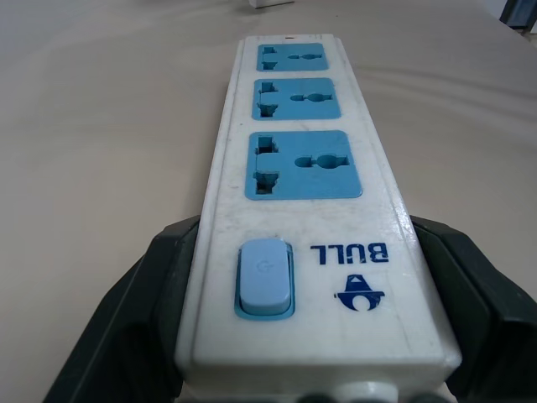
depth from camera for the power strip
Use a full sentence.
The power strip sits 70 millimeters from the camera.
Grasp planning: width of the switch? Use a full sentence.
The switch is roughly 11 millimeters across.
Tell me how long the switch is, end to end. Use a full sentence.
Measured along its longest side, the switch is about 17 millimeters.
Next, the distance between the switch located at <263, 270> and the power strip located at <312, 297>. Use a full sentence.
The real-world distance between the switch located at <263, 270> and the power strip located at <312, 297> is approximately 12 millimeters.
